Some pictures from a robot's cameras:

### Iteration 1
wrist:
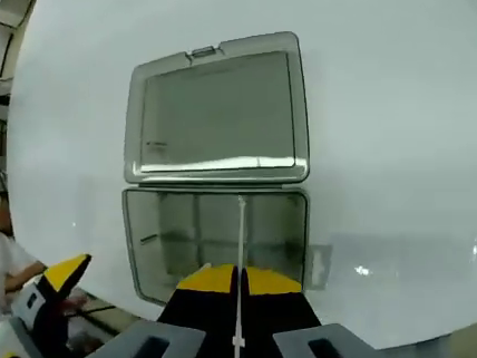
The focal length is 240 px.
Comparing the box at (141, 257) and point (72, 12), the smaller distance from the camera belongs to the box at (141, 257).
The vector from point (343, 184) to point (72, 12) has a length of 55.3 centimeters.
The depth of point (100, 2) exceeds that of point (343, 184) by 8.3 centimeters.
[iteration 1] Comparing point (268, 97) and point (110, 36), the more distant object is point (110, 36).
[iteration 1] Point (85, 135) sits 27.7 centimeters from the camera.

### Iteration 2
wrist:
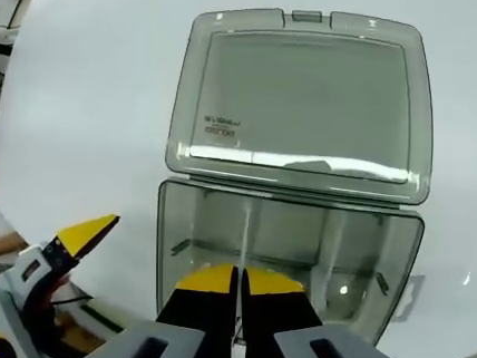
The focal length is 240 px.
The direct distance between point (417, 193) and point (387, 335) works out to 14.8 centimeters.
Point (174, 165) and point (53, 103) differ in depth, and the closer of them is point (174, 165).
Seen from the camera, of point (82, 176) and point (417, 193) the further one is point (82, 176).

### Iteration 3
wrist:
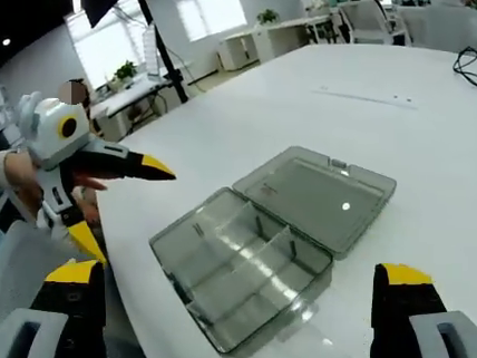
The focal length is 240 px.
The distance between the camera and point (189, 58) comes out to 442.5 centimeters.
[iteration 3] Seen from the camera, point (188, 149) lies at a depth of 50.7 centimeters.

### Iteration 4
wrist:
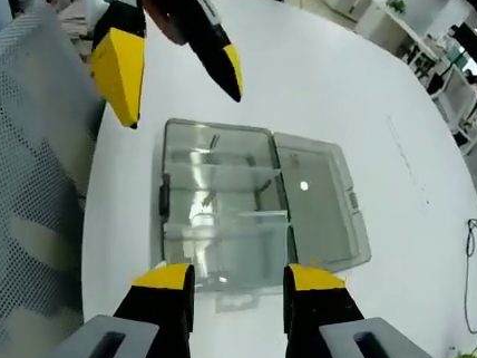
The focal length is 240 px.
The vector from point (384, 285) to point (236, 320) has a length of 22.3 centimeters.
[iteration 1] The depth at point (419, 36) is 13.9 centimeters.
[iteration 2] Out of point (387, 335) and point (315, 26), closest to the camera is point (315, 26).
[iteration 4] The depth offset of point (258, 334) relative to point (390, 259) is -9.2 centimeters.
